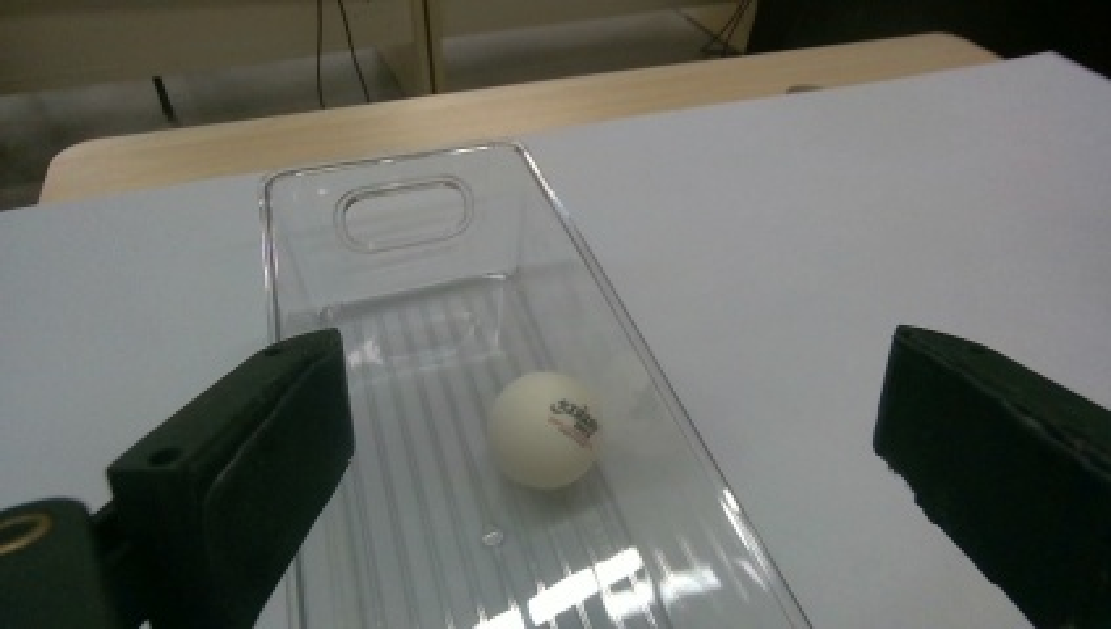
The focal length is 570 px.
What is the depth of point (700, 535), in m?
0.204
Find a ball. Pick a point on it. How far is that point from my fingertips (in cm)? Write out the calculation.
Where the fingertips would meet: at (604, 352), depth ≈ 11.4 cm
Ball: at (546, 428), depth ≈ 18.4 cm
Ahead = object depth - fingertip depth = 18.4 - 11.4 = 7.0 cm
Right of the fingertips ≈ -1.3 cm
Down from the fingertips ≈ 2.9 cm
Distance = √(ahead² + right² + down²) = √(7.0² + (-1.3)² + 2.9²) = 7.7 cm
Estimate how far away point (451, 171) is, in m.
0.232
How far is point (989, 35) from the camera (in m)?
0.987
